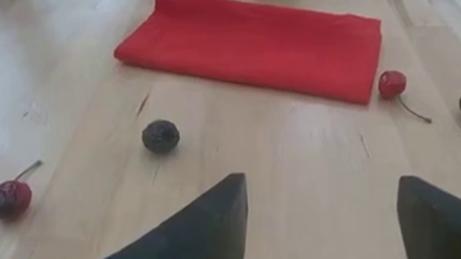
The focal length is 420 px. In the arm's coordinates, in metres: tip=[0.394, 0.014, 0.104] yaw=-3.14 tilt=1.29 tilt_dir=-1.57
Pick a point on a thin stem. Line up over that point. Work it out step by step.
Thin stem: pixel (408, 109)
Going straight down, the gripper lands: below the image
Gap right in the image: about 0.086 m
Gap up in the image: about 0.201 m
Image right, in the arm's axes = (cos(yaw), sin(yaw)) = (cos(-3.14), sin(-3.14)) = (-1.000, -0.002)
Image up, in the arm's axes = (-sin(yaw), cos(yaw)) = (0.002, -1.000)
Move = gap right * image right + gap up * image up = 0.086 * (-1.000, -0.002) + 0.201 * (0.002, -1.000) = (-0.086, -0.201) m
New position = tip + move = (0.394, 0.014) + (-0.086, -0.201) = (0.308, -0.187) m
Distance to move = sqrt((-0.086)^2 + (-0.201)^2) = 0.219 m
Already lined up (within 0.02 m)? 0.219 >= 0.02, so no
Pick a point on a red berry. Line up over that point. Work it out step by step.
Red berry: pixel (9, 200)
Going straight down, the gripper lands: below the image
Gap right in the image: about -0.171 m
Gap up in the image: about 0.093 m
Image right, in the arm's axes = (cos(yaw), sin(yaw)) = (cos(-3.14), sin(-3.14)) = (-1.000, -0.002)
Image up, in the arm's axes = (-sin(yaw), cos(yaw)) = (0.002, -1.000)
Move = gap right * image right + gap up * image up = -0.171 * (-1.000, -0.002) + 0.093 * (0.002, -1.000) = (0.171, -0.093) m
New position = tip + move = (0.394, 0.014) + (0.171, -0.093) = (0.565, -0.079) m
Distance to move = sqrt(0.171^2 + (-0.093)^2) = 0.195 m
Already lined up (within 0.02 m)? 0.195 >= 0.02, so no
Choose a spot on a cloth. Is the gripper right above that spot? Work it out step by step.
Cloth: pixel (215, 37)
Going straight down, the gripper lands: below the image
Gap right in the image: about -0.078 m
Gap up in the image: about 0.294 m
Image right, in the arm's axes = (cos(yaw), sin(yaw)) = (cos(-3.14), sin(-3.14)) = (-1.000, -0.002)
Image up, in the arm's axes = (-sin(yaw), cos(yaw)) = (0.002, -1.000)
Move = gap right * image right + gap up * image up = -0.078 * (-1.000, -0.002) + 0.294 * (0.002, -1.000) = (0.079, -0.294) m
New position = tip + move = (0.394, 0.014) + (0.079, -0.294) = (0.473, -0.280) m
Distance to move = sqrt(0.079^2 + (-0.294)^2) = 0.304 m
Lined up (within 0.02 m)? 0.304 >= 0.02, so no
